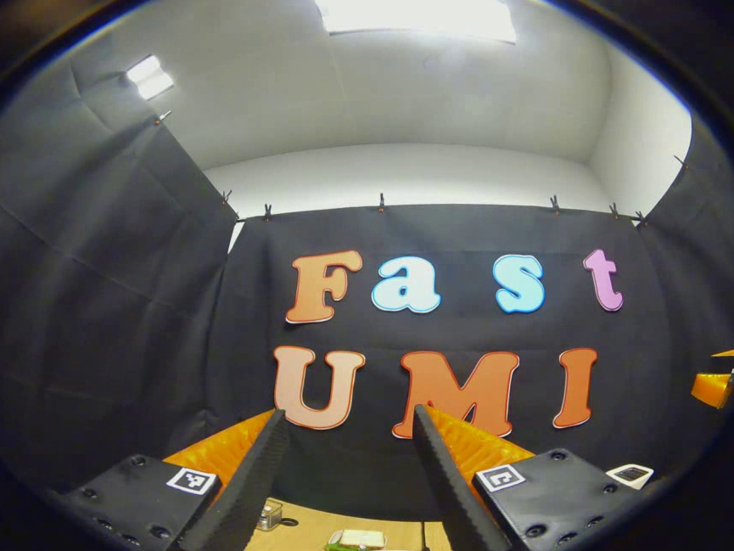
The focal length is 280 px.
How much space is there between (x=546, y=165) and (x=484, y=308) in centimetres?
243.2

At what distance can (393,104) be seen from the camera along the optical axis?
197.8 centimetres

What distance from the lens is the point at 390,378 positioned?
72.8cm

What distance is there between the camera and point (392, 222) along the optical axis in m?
1.13

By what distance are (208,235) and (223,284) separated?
283 millimetres

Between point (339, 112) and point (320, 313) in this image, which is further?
point (339, 112)

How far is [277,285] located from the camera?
40.51 inches

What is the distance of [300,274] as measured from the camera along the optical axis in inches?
41.03

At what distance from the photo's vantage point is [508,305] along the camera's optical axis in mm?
764

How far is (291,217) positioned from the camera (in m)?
1.31

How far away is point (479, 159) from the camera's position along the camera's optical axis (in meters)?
2.26

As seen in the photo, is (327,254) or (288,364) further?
(327,254)

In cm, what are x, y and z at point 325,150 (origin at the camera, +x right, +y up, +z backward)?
(-43.2, 158.9, -268.9)

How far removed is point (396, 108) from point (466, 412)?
8.507 feet

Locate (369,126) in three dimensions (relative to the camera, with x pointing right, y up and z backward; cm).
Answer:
(6.2, 170.0, -233.5)

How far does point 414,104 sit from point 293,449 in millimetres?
2794

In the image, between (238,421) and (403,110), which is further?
(403,110)
